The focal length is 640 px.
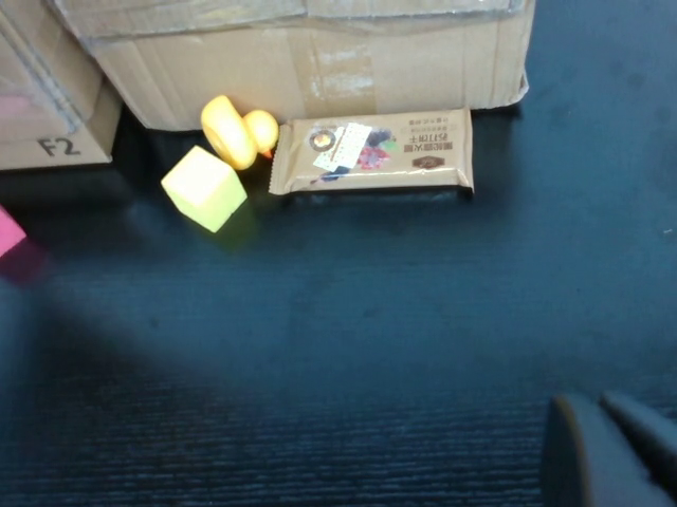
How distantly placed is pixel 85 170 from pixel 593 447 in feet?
1.524

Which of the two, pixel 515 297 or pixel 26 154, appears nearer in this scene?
pixel 515 297

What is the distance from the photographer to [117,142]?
1.629 feet

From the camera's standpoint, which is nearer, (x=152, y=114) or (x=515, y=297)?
(x=515, y=297)

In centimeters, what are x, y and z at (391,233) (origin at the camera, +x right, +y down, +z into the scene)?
(3.6, -2.2, 42.2)

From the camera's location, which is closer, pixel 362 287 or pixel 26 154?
pixel 362 287

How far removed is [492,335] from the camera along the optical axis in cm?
37.7

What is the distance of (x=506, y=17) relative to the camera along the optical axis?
14.97 inches

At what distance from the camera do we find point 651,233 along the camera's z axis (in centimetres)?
39.6

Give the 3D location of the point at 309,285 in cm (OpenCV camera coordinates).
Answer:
(-1.8, 1.2, 41.2)

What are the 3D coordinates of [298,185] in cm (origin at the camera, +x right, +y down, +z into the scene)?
(-2.6, -5.6, 43.6)

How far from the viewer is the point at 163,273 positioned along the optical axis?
43.3cm

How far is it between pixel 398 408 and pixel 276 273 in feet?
0.396

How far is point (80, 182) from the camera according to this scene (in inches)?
18.98

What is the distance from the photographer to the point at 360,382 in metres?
0.374

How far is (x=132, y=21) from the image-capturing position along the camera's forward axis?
39.1cm

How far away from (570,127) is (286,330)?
0.239 meters

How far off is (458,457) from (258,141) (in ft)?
0.818

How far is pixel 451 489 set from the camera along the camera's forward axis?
337mm

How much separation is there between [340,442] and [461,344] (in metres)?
0.090

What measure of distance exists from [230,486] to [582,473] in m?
0.295
